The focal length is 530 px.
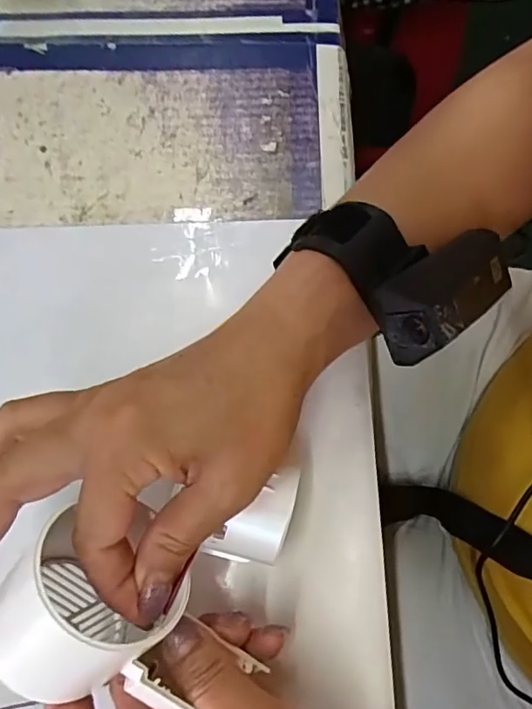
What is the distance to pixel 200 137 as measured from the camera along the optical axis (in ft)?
1.077

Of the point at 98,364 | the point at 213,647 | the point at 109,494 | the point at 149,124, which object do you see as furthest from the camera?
the point at 149,124

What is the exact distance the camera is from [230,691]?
19.5 centimetres

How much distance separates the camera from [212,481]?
18.9 cm

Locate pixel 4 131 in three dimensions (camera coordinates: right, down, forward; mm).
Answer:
(-157, -134, 332)

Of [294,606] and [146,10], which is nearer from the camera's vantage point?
[294,606]

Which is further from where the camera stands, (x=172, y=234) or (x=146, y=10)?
(x=146, y=10)

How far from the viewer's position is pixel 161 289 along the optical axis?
300 millimetres

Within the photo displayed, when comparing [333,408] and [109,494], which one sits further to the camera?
[333,408]

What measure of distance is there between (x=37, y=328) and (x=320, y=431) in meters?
0.165

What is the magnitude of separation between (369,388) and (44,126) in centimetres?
25.0

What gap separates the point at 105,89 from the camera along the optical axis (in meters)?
0.336

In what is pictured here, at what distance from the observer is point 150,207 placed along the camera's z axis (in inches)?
12.43

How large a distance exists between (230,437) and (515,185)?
193 millimetres

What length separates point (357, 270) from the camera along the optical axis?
21.7 cm

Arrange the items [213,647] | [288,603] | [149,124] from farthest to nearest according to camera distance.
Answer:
[149,124], [288,603], [213,647]

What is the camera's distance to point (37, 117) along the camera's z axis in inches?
13.12

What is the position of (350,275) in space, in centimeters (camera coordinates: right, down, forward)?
(3.5, -3.2, 21.8)

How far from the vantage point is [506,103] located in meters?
0.257

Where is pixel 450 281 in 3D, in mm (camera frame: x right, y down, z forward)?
(73, -29, 206)

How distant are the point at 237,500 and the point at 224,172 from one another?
20.6 centimetres

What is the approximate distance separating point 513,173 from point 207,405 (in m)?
0.191
